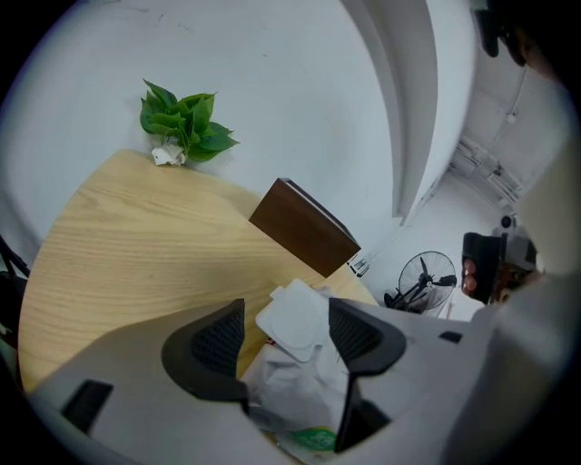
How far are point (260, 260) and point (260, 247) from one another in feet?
0.09

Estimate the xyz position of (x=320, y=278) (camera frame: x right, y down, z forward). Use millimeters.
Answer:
(62, 95, 269)

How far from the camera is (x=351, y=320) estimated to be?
6.3 cm

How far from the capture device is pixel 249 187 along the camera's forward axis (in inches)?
15.09

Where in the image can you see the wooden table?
(128, 246)

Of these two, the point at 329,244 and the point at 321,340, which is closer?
the point at 321,340

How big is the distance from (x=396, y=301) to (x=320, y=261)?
2.38m

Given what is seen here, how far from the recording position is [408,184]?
1.01 metres

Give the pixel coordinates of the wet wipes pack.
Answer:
(290, 400)

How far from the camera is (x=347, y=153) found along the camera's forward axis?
48.4cm

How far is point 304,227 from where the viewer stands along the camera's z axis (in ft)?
0.81

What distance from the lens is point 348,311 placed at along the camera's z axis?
6.8cm

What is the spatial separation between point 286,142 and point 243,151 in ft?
0.40

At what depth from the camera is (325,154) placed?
438mm

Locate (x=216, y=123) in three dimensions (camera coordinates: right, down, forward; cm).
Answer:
(-15.5, -23.1, 22.4)

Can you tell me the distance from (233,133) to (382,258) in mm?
2918

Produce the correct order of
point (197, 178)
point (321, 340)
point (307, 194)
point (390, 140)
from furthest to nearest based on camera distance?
point (390, 140) → point (307, 194) → point (197, 178) → point (321, 340)

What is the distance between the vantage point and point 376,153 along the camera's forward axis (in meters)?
0.57

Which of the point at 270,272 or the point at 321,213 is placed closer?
the point at 270,272
